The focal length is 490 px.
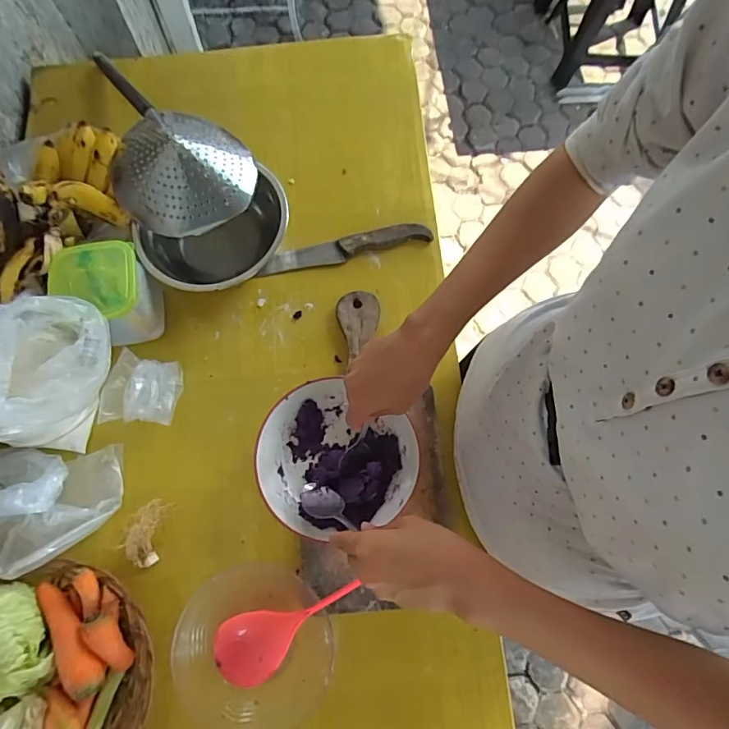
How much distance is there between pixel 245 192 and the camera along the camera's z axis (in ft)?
2.004

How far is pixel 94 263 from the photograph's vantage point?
0.548 m

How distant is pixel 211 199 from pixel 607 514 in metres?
0.534

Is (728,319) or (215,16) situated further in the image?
(215,16)

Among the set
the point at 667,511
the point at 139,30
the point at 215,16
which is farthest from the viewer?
the point at 215,16

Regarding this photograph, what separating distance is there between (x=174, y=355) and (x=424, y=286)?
1.115 feet

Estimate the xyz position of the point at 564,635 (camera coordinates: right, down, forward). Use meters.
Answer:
(0.130, 0.176, 0.315)

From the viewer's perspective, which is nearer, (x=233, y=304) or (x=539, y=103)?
(x=233, y=304)

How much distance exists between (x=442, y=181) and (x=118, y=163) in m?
1.185

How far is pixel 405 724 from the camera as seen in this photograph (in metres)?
0.509

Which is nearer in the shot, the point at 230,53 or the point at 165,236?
the point at 165,236

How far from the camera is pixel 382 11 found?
1783 millimetres

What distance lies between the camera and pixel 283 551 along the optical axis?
22.01 inches

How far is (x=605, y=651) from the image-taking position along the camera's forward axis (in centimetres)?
31.1

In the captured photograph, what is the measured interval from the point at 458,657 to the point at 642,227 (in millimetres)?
483

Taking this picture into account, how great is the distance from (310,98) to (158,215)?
0.307 meters

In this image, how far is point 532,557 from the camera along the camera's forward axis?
0.428 m

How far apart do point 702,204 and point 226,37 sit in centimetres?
198.5

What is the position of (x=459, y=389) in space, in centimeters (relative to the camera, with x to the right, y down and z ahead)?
(11.4, 3.0, 58.3)

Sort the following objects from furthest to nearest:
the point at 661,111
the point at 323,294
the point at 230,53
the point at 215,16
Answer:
the point at 215,16 > the point at 230,53 > the point at 323,294 > the point at 661,111

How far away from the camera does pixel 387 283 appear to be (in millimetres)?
657

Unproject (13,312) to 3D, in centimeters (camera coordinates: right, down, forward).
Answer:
(-34.2, -5.1, 47.3)

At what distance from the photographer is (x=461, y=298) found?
15.93 inches
